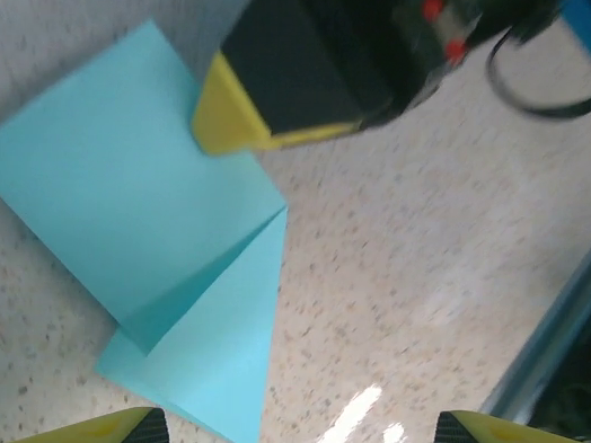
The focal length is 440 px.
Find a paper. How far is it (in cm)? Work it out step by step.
Location: (171, 230)
Endpoints: (103, 304), (274, 188)
Span in the image = sqrt((274 - 103)^2 + (304 - 188)^2) = 207 px
True span: about 9.0 cm
Depth = focal length * true span / span in the image = 440 * 9.0 / 207 = 19.1 cm
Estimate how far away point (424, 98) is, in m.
0.17
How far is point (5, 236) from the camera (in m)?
0.21
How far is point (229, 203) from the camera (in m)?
0.20
